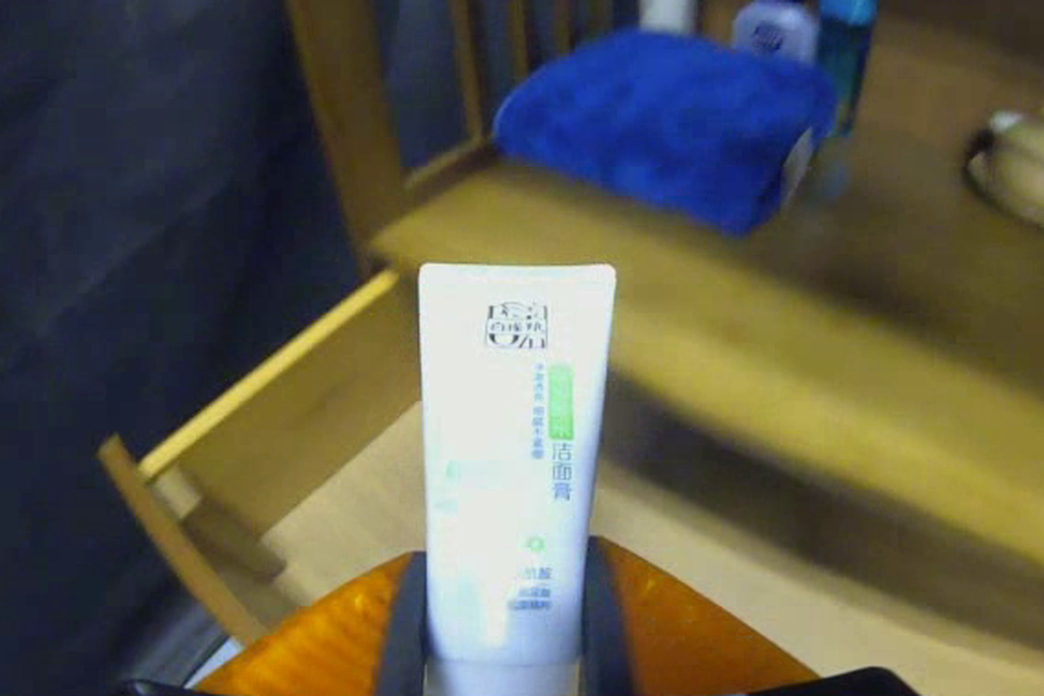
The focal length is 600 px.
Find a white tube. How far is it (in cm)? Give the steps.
Pixel: (515, 319)
Edges: (427, 508), (588, 508)
Apparent size = 588 - 427 = 161 px
Actual size ~ 3.4 cm
Distance from the camera = focal length * actual size / apparent size = 600 * 3.4 / 161 = 12.7 cm
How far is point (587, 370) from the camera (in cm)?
11.9
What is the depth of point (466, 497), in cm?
11.9
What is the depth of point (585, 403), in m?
0.12
